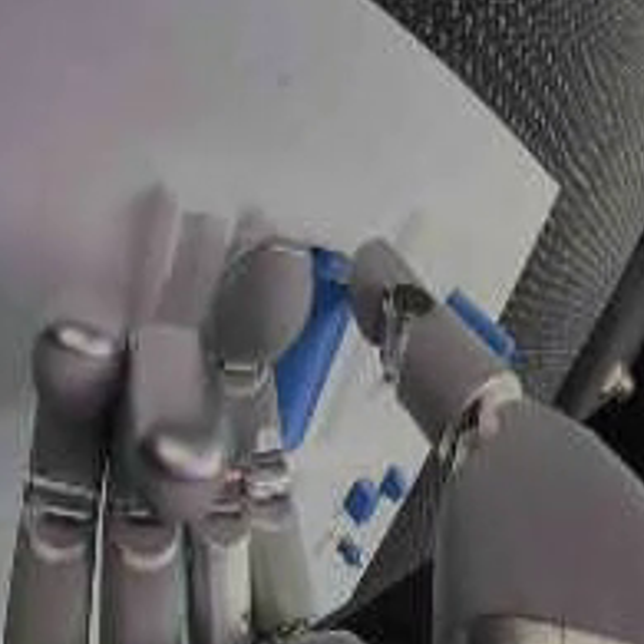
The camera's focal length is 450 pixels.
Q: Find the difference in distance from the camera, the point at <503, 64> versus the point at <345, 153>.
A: ~37 mm
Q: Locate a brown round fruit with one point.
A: not in frame
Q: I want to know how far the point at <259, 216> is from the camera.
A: ~143 mm
